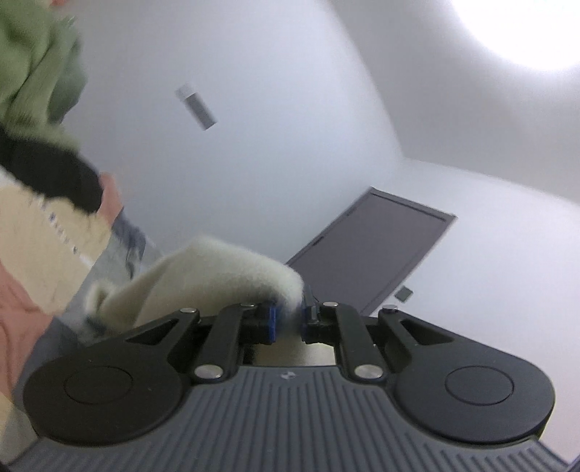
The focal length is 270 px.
1. Tell me how far into the scene the surface at (503,96) sits, measured from the camera. No need to be exact.
1.2 m.
2. Range to the surface at (217,191)? No need to be exact.
It's 1.9 m away.
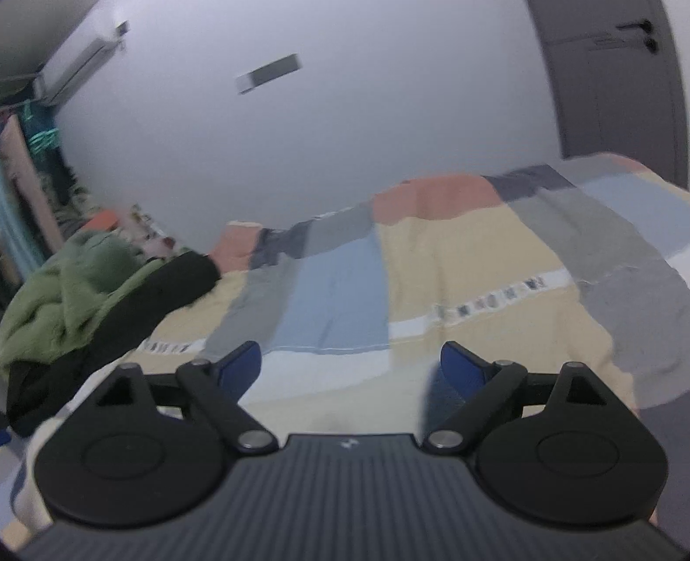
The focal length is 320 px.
3. Tell me how far into the scene the surface at (243,306) sits, measured from the camera. No need to be exact.
0.5 m.
4. Range to the surface at (243,83)? No need to be exact.
It's 1.4 m away.
